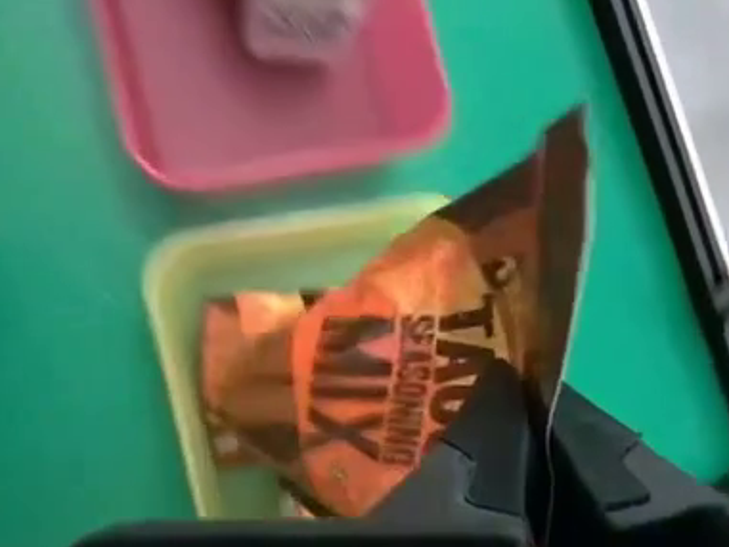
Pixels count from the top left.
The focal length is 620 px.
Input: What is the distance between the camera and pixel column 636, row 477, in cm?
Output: Close to 6.2 cm.
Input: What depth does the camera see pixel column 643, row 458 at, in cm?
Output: Its depth is about 6.6 cm.
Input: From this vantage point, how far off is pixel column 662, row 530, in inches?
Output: Close to 1.8 in.
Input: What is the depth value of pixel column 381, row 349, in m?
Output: 0.134 m, roughly.
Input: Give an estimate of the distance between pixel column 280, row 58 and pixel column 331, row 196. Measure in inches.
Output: Approximately 2.7 in.
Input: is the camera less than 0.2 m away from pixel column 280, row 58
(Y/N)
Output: N
